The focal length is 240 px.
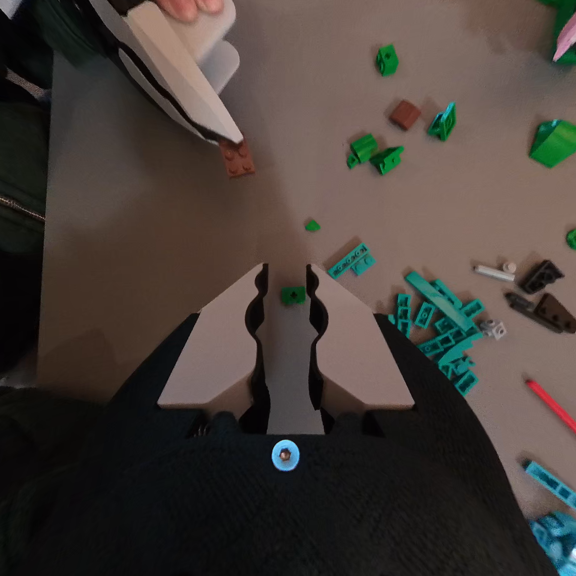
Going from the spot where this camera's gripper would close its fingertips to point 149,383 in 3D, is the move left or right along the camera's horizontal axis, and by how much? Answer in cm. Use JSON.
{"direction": "left", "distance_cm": 3.9}

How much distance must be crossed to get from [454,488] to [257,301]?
0.080 m

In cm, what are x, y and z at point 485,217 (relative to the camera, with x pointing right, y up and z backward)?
(13.7, 4.9, -16.7)

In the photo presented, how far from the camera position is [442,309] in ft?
0.510

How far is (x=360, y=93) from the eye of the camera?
7.26 inches

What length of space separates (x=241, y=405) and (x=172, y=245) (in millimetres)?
152

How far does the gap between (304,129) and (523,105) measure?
0.156m

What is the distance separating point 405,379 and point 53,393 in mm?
240

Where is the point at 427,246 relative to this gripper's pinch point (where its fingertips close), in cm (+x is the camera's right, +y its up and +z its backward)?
(9.8, 1.6, -1.5)

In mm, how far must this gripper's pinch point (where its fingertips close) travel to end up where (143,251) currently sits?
117

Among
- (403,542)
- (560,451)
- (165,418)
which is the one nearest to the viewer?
(403,542)

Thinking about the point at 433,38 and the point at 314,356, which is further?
the point at 433,38

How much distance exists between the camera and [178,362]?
7.5 cm

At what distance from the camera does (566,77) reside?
17.2 centimetres

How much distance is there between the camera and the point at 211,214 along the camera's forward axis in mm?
185

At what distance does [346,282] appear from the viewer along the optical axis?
0.561 ft

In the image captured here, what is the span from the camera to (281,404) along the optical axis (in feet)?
0.547

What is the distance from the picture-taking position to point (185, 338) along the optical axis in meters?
0.084

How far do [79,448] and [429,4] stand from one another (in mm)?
396

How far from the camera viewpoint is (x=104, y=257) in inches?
7.42

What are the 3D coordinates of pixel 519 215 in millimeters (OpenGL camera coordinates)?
(159, 50, -165)

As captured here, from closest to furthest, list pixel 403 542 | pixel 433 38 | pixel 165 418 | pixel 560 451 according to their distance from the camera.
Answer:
pixel 403 542 < pixel 165 418 < pixel 560 451 < pixel 433 38

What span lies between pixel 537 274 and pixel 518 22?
19.0 centimetres

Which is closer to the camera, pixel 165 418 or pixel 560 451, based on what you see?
pixel 165 418

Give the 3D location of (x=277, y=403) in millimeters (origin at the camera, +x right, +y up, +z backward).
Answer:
(-8, -80, -167)

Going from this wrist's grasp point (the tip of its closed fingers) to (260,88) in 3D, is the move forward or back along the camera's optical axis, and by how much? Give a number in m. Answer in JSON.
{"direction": "forward", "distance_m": 0.038}
